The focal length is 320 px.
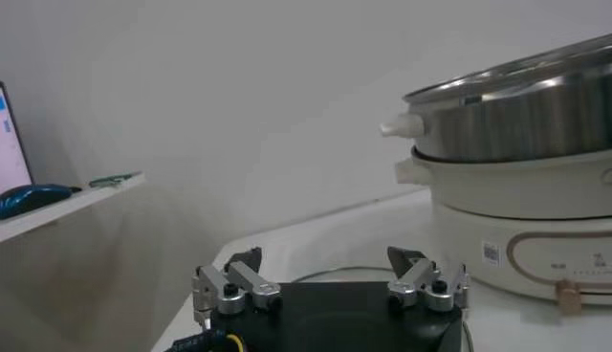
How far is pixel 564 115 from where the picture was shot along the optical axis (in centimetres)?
23.6

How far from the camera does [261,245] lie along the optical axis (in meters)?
0.65

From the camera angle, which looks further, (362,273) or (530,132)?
(362,273)

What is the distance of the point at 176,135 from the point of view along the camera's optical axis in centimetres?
70.8

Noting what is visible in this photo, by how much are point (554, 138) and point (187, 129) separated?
25.89 inches

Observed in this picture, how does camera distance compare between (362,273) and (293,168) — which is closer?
(362,273)

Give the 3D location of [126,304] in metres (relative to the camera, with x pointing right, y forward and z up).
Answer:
(-0.474, 0.808, -0.326)

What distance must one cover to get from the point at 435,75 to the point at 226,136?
18.20 inches

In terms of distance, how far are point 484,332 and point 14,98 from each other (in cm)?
99.3

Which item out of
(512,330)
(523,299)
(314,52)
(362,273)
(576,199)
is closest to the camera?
(576,199)

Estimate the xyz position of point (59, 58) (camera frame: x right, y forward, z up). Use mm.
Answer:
(-553, 689, 266)

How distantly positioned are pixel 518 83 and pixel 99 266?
3.069 feet

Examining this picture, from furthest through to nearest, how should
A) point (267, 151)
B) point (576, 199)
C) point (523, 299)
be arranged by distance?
point (267, 151) → point (523, 299) → point (576, 199)

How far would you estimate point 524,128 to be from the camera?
0.25 m

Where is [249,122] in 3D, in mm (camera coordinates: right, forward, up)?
(-132, 690, 123)

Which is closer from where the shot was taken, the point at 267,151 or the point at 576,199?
the point at 576,199

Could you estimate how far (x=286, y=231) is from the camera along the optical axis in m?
0.68

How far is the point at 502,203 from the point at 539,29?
0.52 m

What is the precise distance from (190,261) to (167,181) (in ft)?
0.67

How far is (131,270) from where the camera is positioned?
788 millimetres

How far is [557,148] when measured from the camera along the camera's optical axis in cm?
24.4

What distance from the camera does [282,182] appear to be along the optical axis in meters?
0.71

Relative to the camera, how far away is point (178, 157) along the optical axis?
28.28 inches
